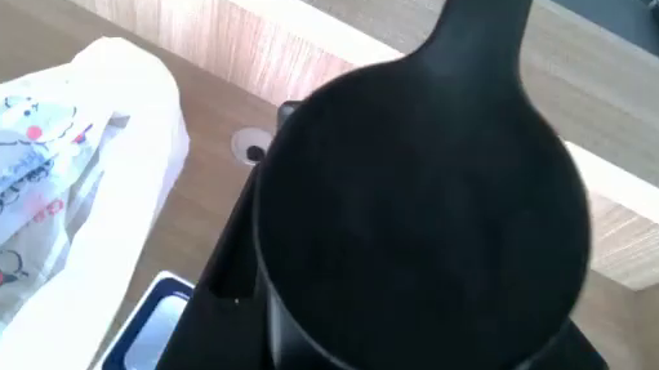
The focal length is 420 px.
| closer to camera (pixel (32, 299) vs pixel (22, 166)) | Pixel (32, 299) |
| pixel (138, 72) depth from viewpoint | 40.7cm |
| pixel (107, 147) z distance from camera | 44.7cm |
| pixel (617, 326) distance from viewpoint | 57.8cm |
